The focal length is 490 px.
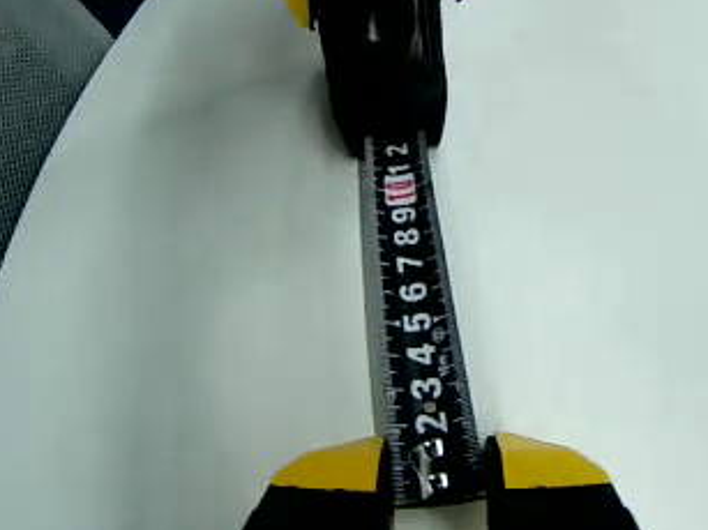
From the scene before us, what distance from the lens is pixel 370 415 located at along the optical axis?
13.9 centimetres

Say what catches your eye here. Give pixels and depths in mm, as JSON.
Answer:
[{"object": "blade", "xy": [411, 309], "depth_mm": 140}, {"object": "tape measure", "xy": [383, 19], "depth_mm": 148}]

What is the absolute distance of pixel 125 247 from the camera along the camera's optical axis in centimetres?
19.3

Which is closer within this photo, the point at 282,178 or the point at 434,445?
the point at 434,445

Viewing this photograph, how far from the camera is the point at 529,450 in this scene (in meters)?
0.097

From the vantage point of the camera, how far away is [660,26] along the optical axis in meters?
0.215

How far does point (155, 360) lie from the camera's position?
16.3cm

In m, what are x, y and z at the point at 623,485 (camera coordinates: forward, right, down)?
(0.113, 0.072, 0.065)

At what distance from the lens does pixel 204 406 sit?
151 mm

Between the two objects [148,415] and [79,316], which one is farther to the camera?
[79,316]

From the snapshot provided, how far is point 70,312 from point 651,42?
0.314 meters

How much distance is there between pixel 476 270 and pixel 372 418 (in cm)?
5.9

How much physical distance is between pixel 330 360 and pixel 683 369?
112 millimetres

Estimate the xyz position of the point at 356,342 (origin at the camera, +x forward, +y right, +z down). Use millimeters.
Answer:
(153, 0, 24)

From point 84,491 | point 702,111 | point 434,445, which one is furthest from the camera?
point 702,111

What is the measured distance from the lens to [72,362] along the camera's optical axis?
0.168 meters

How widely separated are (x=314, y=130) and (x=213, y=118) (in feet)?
0.188

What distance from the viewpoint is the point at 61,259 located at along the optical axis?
19.8 centimetres
